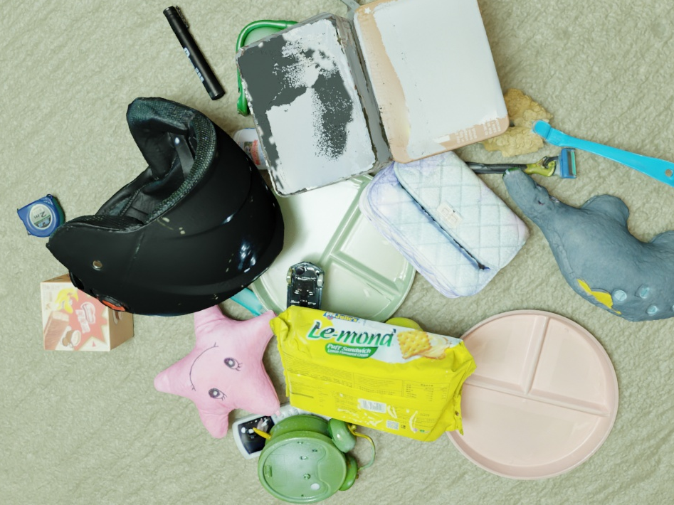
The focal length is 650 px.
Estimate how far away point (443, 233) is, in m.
0.764
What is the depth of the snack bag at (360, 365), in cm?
80.5
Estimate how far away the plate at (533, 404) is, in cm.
85.5
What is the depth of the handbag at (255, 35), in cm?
82.0
